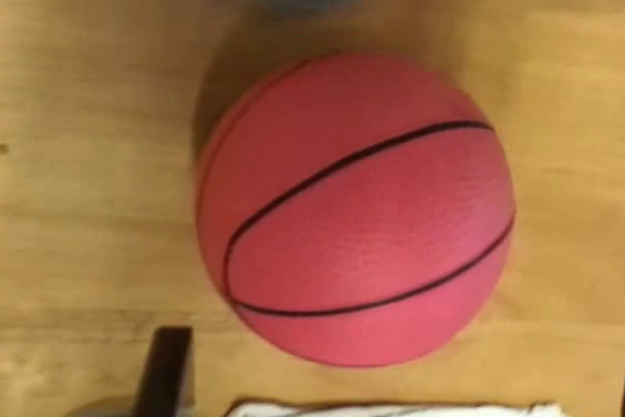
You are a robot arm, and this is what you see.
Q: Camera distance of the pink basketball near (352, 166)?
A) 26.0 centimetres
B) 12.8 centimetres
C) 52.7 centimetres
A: A) 26.0 centimetres
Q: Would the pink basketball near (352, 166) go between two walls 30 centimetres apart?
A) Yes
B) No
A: A) Yes
